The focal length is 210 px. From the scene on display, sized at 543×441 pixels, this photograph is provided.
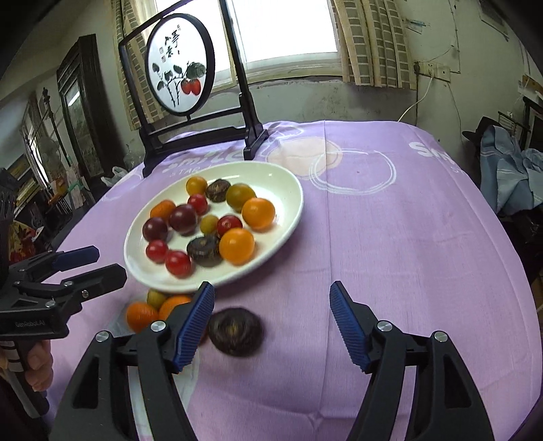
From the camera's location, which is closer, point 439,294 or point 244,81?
point 439,294

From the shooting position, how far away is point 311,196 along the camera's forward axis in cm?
29.3

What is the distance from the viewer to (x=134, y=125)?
0.92m

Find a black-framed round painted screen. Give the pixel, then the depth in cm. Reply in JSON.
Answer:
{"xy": [179, 64], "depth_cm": 34.6}

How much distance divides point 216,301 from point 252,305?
39 mm

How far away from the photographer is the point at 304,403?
0.12 m

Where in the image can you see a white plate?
(291, 203)

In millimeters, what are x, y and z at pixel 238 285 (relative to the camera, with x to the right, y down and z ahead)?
(-36, 57, 210)

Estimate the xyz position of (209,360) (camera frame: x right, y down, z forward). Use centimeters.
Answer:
(-5.6, 11.4, 15.3)

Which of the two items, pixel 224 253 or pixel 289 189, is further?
pixel 289 189

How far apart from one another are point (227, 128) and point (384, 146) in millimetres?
370

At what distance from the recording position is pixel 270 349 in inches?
6.11

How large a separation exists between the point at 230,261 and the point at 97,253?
0.15 m

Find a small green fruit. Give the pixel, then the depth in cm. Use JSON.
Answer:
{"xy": [156, 298], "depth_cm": 18.6}

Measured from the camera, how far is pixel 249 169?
34.4 cm

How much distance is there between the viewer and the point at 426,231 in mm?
201

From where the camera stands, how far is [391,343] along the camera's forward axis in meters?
0.06

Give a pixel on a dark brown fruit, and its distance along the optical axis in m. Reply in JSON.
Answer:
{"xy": [234, 331], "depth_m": 0.152}

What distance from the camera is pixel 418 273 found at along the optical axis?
16.9 centimetres

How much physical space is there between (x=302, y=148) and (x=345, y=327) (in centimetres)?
38.7

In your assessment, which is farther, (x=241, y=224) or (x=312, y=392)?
(x=241, y=224)
